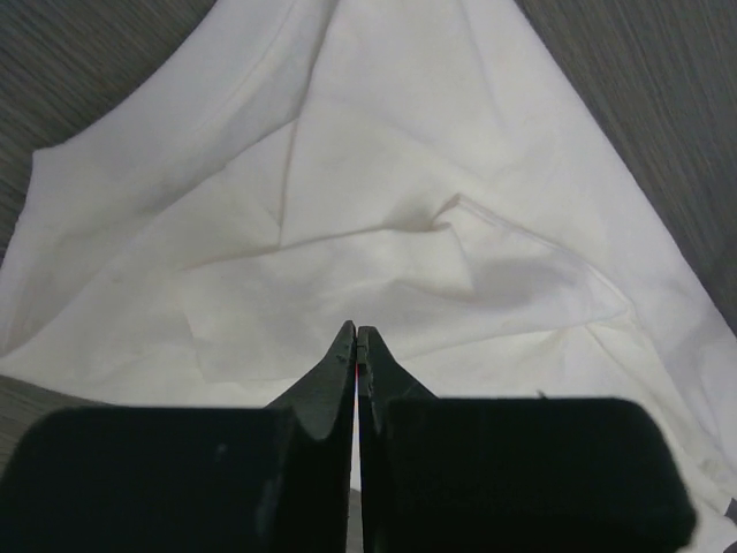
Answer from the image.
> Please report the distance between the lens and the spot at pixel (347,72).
0.199 meters
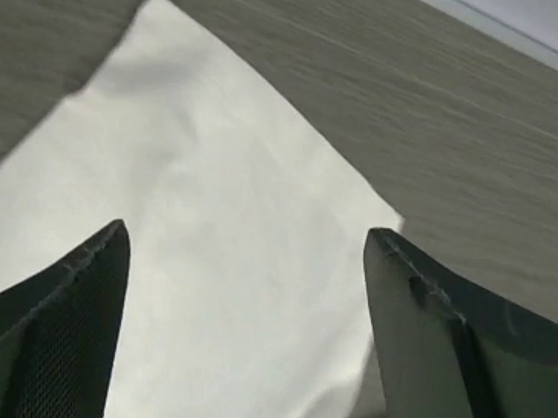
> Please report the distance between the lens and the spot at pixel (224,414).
0.306 meters
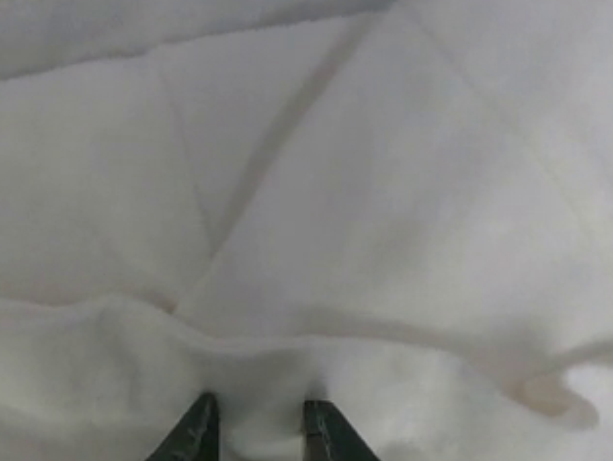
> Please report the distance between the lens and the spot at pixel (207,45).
0.125 meters
